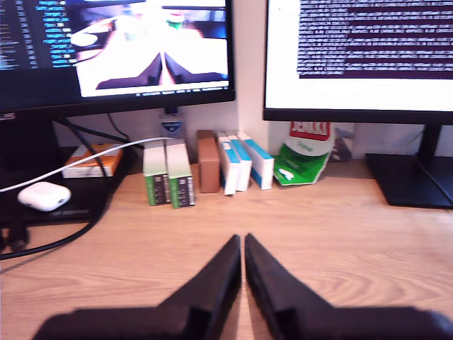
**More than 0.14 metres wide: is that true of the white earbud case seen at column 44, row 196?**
No

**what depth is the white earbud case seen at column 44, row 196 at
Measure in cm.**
I'd say 42.2 centimetres.

